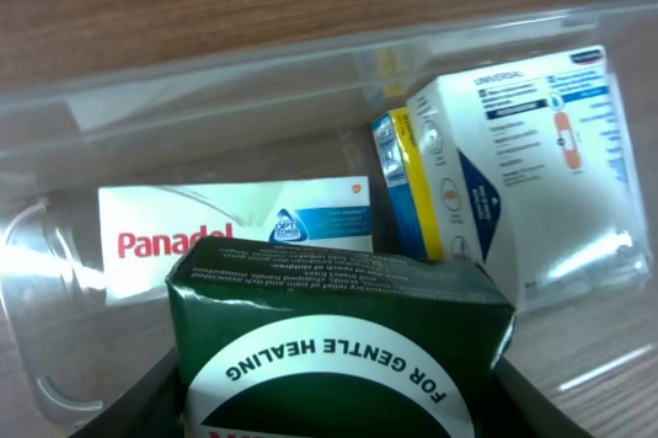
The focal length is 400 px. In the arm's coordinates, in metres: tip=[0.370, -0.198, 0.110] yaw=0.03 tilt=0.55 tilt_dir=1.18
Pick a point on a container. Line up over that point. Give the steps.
Container: at (257, 116)
Spot straight below the gripper: (330, 358)
Gap right in the image ≈ -0.012 m
Gap up in the image ≈ 0.091 m
Image right, in the arm's axes = (cos(yaw), sin(yaw)) = (cos(0.03), sin(0.03)) = (1.000, 0.030)
Image up, in the arm's axes = (-sin(yaw), cos(yaw)) = (-0.030, 1.000)
Move = gap right · image right + gap up · image up = -0.012 · (1.000, 0.030) + 0.091 · (-0.030, 1.000) = (-0.015, 0.091) m
New position = tip + move = (0.370, -0.198) + (-0.015, 0.091) = (0.355, -0.107) m
Length of the move = √((-0.015)² + 0.091²) = 0.092 m
Already lined up (within 0.02 m)? 0.092 ≥ 0.02, so no
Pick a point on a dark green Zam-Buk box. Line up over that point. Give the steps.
Dark green Zam-Buk box: at (342, 343)
Spot straight below the gripper: (330, 358)
Gap right in the image ≈ -0.005 m, ignoring height (the point only appears right of the landing spot because of the viewpoint)
Gap up in the image ≈ 0.011 m
Image right, in the arm's axes = (cos(yaw), sin(yaw)) = (cos(0.03), sin(0.03)) = (1.000, 0.030)
Image up, in the arm's axes = (-sin(yaw), cos(yaw)) = (-0.030, 1.000)
Move = gap right · image right + gap up · image up = -0.005 · (1.000, 0.030) + 0.011 · (-0.030, 1.000) = (-0.005, 0.011) m
New position = tip + move = (0.370, -0.198) + (-0.005, 0.011) = (0.365, -0.187) m
Length of the move = √((-0.005)² + 0.011²) = 0.012 m
Already lined up (within 0.02 m)? 0.012 < 0.02, so yes
